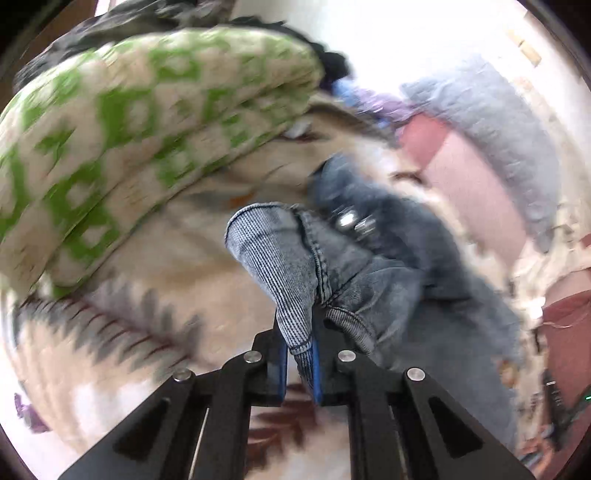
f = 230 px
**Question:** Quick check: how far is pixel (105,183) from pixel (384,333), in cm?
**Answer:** 20.0 centimetres.

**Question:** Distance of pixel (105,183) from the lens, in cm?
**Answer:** 9.9 centimetres.

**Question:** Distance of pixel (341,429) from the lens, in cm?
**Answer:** 14.0 centimetres.

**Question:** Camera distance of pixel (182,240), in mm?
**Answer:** 173 millimetres.

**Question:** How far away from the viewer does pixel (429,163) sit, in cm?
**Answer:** 46.2 centimetres.

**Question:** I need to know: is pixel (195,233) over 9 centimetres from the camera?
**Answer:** Yes.

